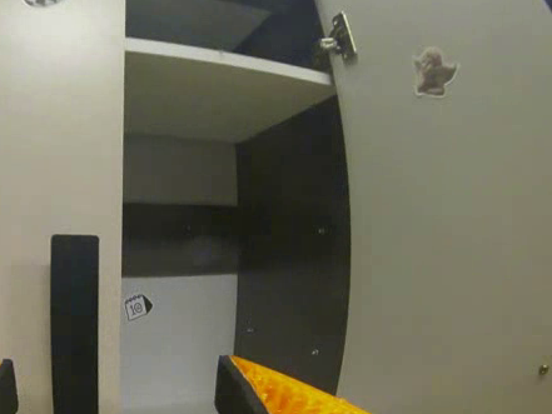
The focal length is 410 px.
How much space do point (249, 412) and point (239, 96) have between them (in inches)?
13.95

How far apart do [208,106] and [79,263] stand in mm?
282

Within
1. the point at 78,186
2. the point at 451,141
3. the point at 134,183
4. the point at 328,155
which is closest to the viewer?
the point at 78,186

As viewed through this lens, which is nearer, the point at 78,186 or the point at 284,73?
the point at 78,186

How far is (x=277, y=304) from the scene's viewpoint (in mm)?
498

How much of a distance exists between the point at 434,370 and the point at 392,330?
0.201ft

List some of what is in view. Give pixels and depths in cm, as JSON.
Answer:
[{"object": "black vertical handle", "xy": [74, 328], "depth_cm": 19.2}, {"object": "shelves", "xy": [207, 85], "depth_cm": 36.4}]

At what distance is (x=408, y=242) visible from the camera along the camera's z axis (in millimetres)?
326

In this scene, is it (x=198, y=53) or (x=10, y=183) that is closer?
(x=10, y=183)

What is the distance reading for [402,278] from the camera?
32.9cm

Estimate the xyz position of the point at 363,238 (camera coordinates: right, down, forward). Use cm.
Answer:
(8.3, 3.2, 36.8)

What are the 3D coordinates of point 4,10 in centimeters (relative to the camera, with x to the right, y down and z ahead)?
(-18.4, -16.8, 20.8)

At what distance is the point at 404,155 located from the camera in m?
0.330

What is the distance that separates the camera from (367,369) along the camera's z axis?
345 millimetres

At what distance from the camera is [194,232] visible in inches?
22.25

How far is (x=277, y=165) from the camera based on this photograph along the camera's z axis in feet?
1.667

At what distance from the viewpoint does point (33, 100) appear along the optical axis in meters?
0.217

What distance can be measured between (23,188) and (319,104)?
326 mm
